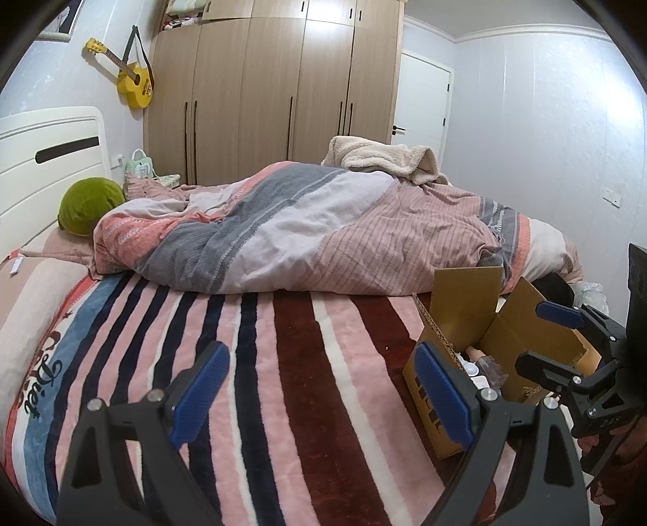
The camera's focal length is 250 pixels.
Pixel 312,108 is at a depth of 65.1 in.
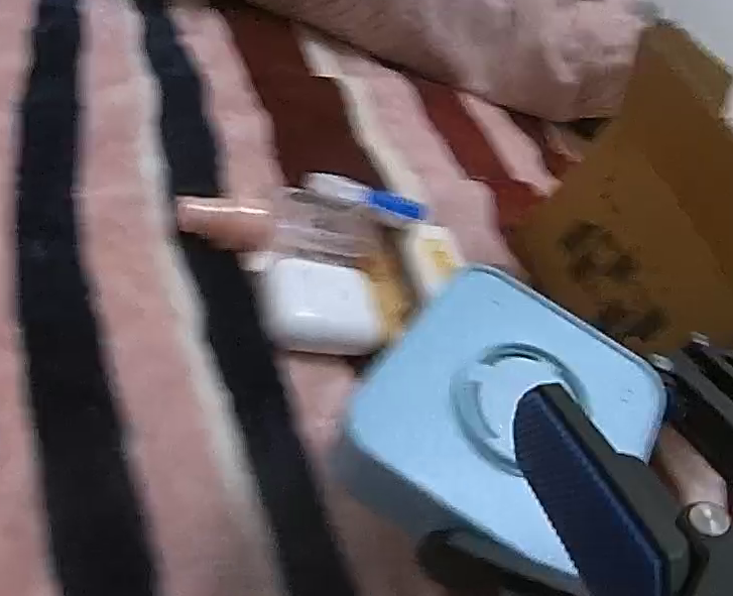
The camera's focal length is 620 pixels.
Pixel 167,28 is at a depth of 14.0 in.
